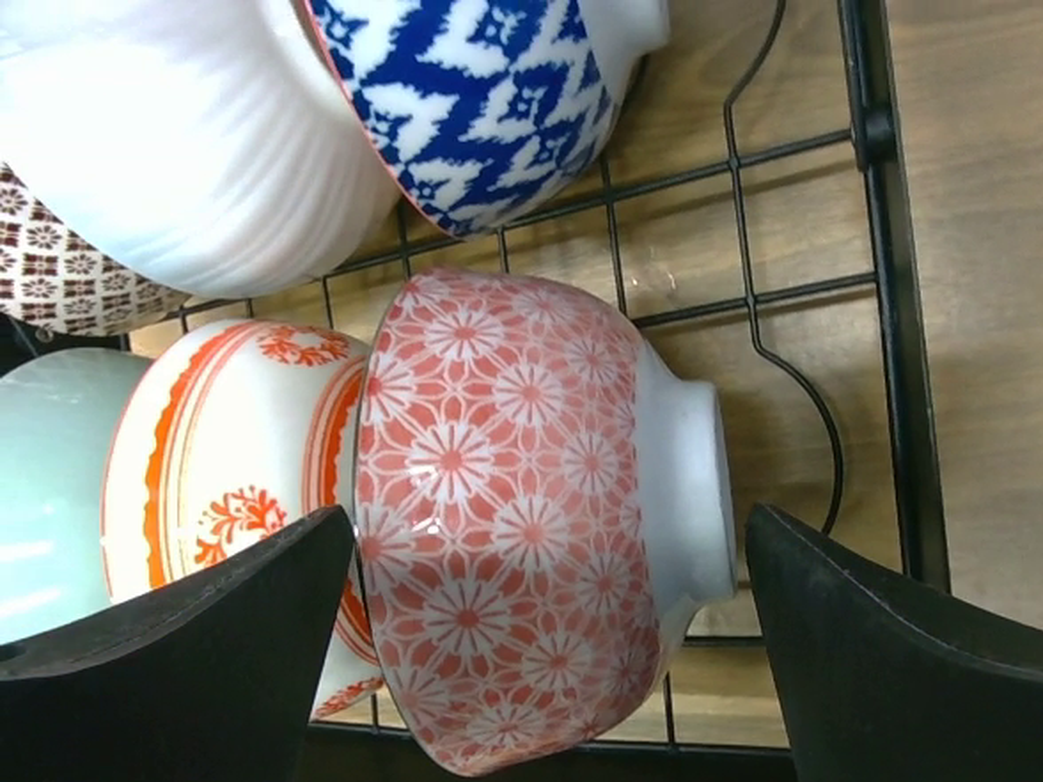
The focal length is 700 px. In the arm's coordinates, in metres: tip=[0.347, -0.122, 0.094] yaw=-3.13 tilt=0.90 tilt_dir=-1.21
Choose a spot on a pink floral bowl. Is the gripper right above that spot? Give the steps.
Pink floral bowl: pixel (545, 509)
Going straight down, the gripper lands at: (544, 521)
Offset right in the image ≈ 0.015 m
Offset up in the image ≈ 0.008 m
Image right, in the arm's axes = (cos(yaw), sin(yaw)) = (cos(-3.13), sin(-3.13)) = (-1.000, -0.012)
Image up, in the arm's axes = (-sin(yaw), cos(yaw)) = (0.012, -1.000)
Move = offset right * image right + offset up * image up = 0.015 * (-1.000, -0.012) + 0.008 * (0.012, -1.000) = (-0.015, -0.008) m
Target = tip + move = (0.347, -0.122) + (-0.015, -0.008) = (0.332, -0.130) m
Distance to move = sqrt((-0.015)^2 + (-0.008)^2) = 0.017 m
Lined up (within 0.02 m)? 0.017 < 0.02, so yes
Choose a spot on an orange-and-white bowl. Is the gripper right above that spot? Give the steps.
Orange-and-white bowl: pixel (235, 442)
Going straight down, the gripper lands at: (544, 521)
Offset right in the image ≈ -0.061 m
Offset up in the image ≈ 0.018 m
Image right, in the arm's axes = (cos(yaw), sin(yaw)) = (cos(-3.13), sin(-3.13)) = (-1.000, -0.012)
Image up, in the arm's axes = (-sin(yaw), cos(yaw)) = (0.012, -1.000)
Move = offset right * image right + offset up * image up = -0.061 * (-1.000, -0.012) + 0.018 * (0.012, -1.000) = (0.061, -0.017) m
Target = tip + move = (0.347, -0.122) + (0.061, -0.017) = (0.408, -0.139) m
Distance to move = sqrt(0.061^2 + (-0.017)^2) = 0.063 m
Lined up (within 0.02 m)? 0.063 >= 0.02, so no
